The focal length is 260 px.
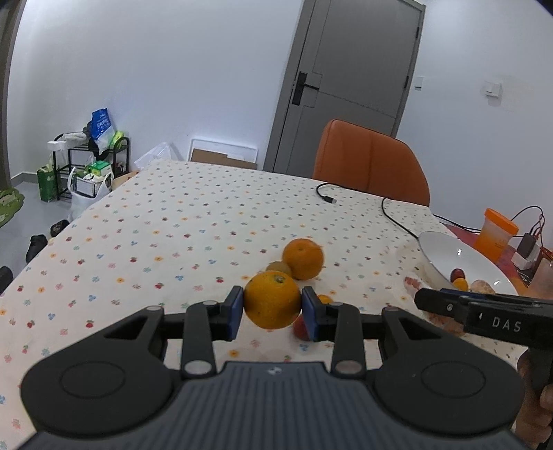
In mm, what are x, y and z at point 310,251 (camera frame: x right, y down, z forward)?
(34, 20, 246)

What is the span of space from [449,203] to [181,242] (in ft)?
4.29

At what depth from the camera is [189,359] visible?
62 mm

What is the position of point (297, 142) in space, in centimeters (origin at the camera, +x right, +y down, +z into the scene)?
(15.1, -59.4, 164.1)

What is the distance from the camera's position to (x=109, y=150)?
4.564ft

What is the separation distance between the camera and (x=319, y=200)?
46.9 cm

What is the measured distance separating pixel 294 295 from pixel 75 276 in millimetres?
193

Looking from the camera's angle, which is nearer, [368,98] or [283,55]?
[283,55]

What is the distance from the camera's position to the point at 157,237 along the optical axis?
26.2 centimetres

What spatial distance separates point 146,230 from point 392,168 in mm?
755

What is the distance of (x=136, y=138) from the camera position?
153.6 cm

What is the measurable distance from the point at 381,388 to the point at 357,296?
214mm

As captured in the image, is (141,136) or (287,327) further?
(141,136)

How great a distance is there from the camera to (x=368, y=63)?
1384mm

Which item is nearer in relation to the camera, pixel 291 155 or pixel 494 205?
pixel 494 205

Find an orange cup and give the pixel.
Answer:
[497,230]

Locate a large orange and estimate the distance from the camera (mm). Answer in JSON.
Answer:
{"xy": [271, 300], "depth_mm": 135}

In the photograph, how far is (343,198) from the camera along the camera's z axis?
516 millimetres

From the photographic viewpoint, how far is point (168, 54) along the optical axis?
1.28 meters
